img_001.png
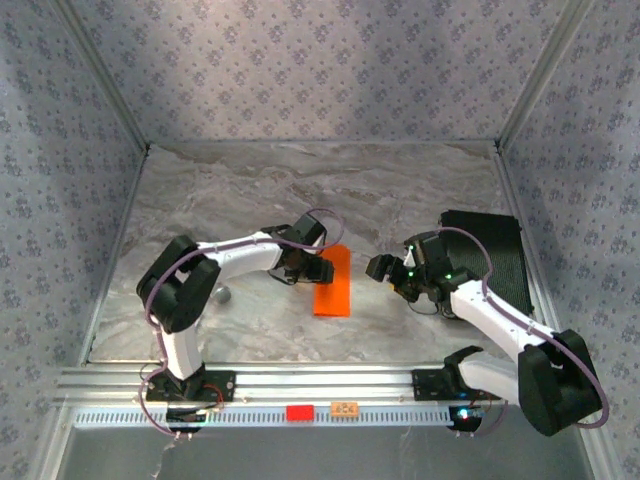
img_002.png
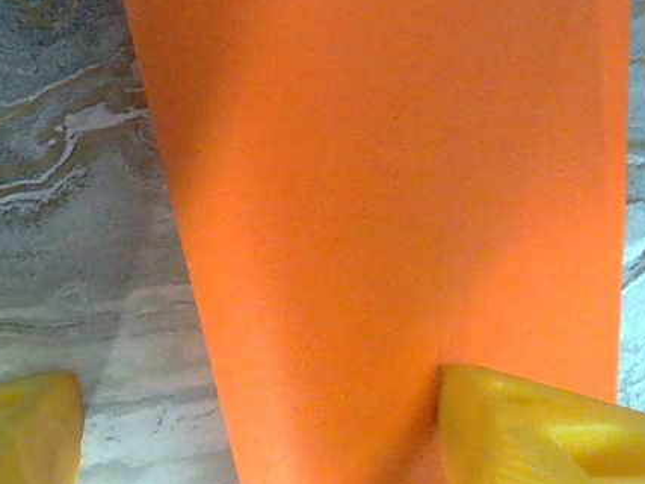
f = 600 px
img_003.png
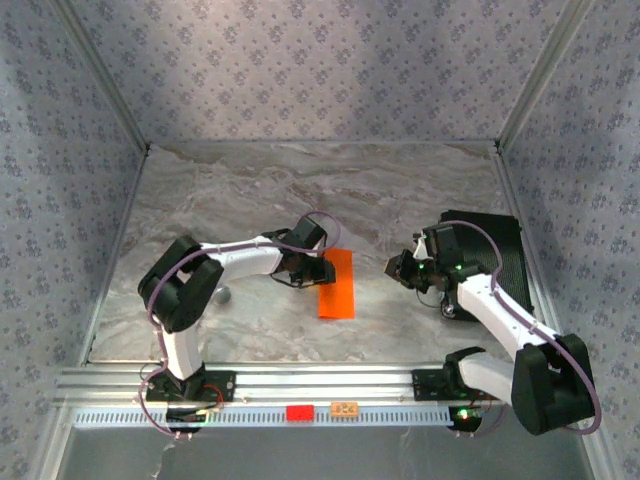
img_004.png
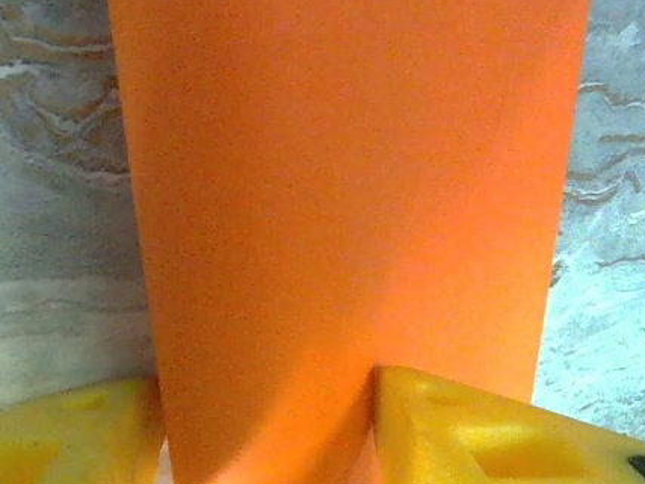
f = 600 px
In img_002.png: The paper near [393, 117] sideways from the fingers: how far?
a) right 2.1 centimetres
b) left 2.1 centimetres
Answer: a
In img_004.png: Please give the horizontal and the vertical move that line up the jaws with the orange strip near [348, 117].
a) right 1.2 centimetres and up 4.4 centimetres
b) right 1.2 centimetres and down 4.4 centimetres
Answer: a
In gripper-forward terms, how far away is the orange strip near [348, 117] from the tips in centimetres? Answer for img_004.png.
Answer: 0.9 centimetres.
